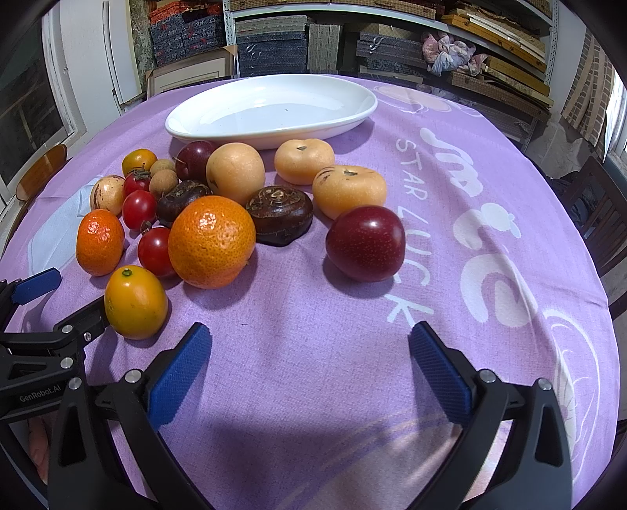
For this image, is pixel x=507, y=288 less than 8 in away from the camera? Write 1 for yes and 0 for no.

1

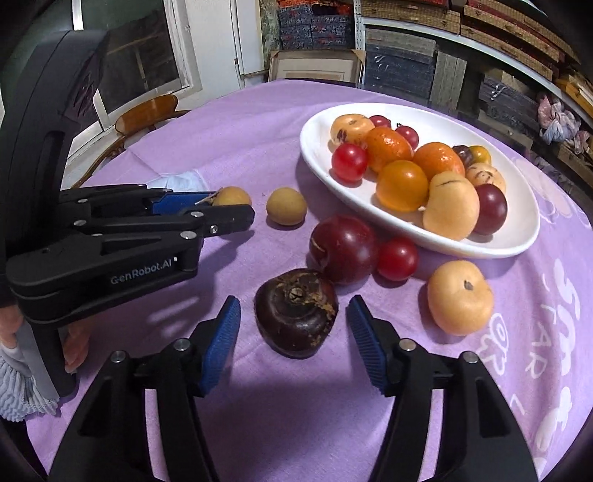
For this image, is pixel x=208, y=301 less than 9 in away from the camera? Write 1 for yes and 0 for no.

1

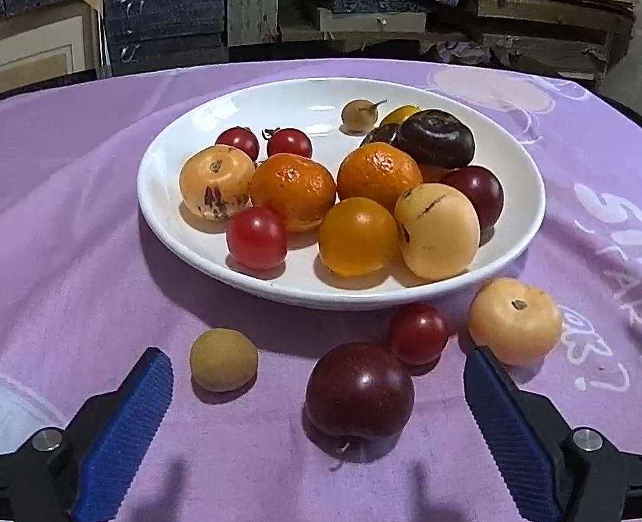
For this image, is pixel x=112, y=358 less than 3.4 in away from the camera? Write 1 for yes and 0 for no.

0

